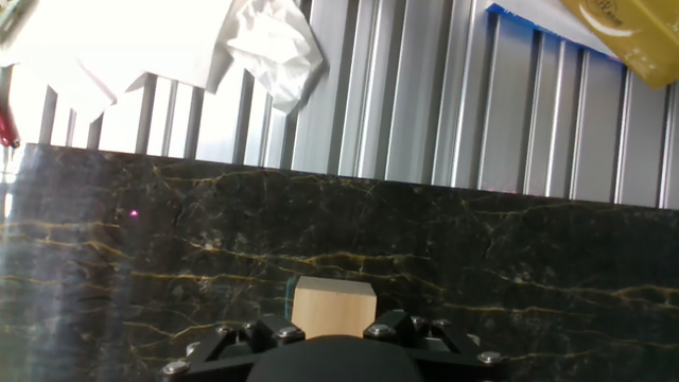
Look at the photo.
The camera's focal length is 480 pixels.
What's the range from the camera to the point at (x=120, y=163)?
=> 396 mm
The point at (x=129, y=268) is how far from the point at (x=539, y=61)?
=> 384 mm
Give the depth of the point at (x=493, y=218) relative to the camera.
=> 401 mm
